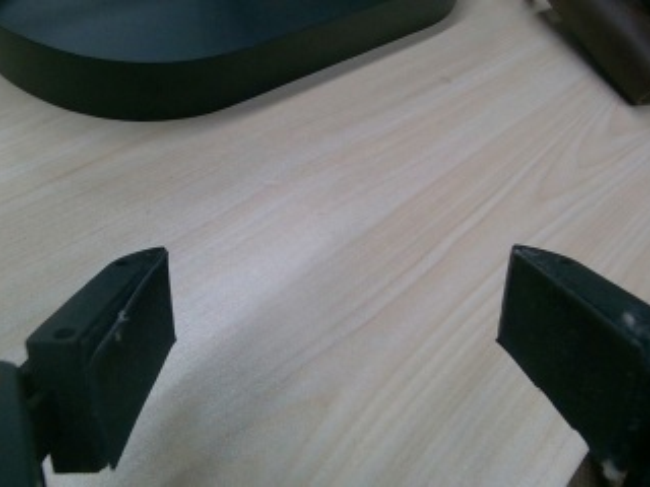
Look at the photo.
Question: Depth reading at the black oval tray at (200, 61), in centimeters?
Answer: 16.3 cm

Question: Please report the distance between the lens and the spot at pixel (498, 147). Measure in centimeters.
Answer: 22.5 cm

Question: The spot at pixel (484, 47) and the black oval tray at (200, 61): distance, in centimeters?
Answer: 18.2 cm

Question: Range to the spot at pixel (171, 169), in centimeters?
Answer: 16.9 cm

Question: What distance separates the spot at pixel (317, 43) from the spot at pixel (403, 110), in centimeters?
Answer: 5.3 cm

Question: In the actual world, the spot at pixel (45, 199) is how far from the spot at pixel (185, 410), in centimeters?
Answer: 9.0 cm

Question: What is the depth value of the spot at pixel (403, 110), in centimeters?
Answer: 22.1 cm

Question: How far does the spot at pixel (45, 199) lie from the point of view of this shot, in centimeters?
Answer: 14.9 cm

